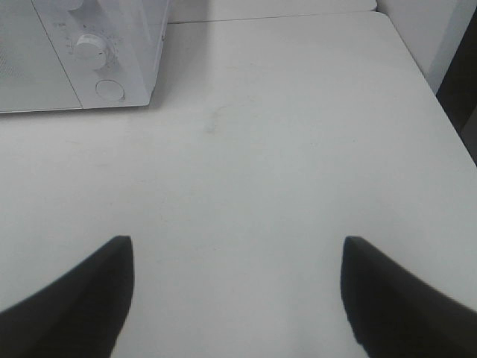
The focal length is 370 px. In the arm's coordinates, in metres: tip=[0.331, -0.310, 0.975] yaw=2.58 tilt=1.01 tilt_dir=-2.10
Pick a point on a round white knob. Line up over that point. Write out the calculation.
Round white knob: at (92, 50)
Going straight down, the gripper lands: below the image
Gap right in the image ≈ -0.171 m
Gap up in the image ≈ 0.318 m
Image right, in the arm's axes = (cos(yaw), sin(yaw)) = (cos(2.58), sin(2.58)) = (-0.846, 0.533)
Image up, in the arm's axes = (-sin(yaw), cos(yaw)) = (-0.533, -0.846)
Move = gap right · image right + gap up · image up = -0.171 · (-0.846, 0.533) + 0.318 · (-0.533, -0.846) = (-0.025, -0.360) m
New position = tip + move = (0.331, -0.310) + (-0.025, -0.360) = (0.306, -0.670) m
Distance to move = √((-0.025)² + (-0.360)²) = 0.361 m
Lined up before the move (within 0.02 m)? 0.361 ≥ 0.02, so no
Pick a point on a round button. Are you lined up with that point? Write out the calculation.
Round button: at (109, 89)
Going straight down, the gripper lands: below the image
Gap right in the image ≈ -0.175 m
Gap up in the image ≈ 0.331 m
Image right, in the arm's axes = (cos(yaw), sin(yaw)) = (cos(2.58), sin(2.58)) = (-0.846, 0.533)
Image up, in the arm's axes = (-sin(yaw), cos(yaw)) = (-0.533, -0.846)
Move = gap right · image right + gap up · image up = -0.175 · (-0.846, 0.533) + 0.331 · (-0.533, -0.846) = (-0.028, -0.373) m
New position = tip + move = (0.331, -0.310) + (-0.028, -0.373) = (0.303, -0.683) m
Distance to move = √((-0.028)² + (-0.373)²) = 0.374 m
Lined up (within 0.02 m)? 0.374 ≥ 0.02, so no
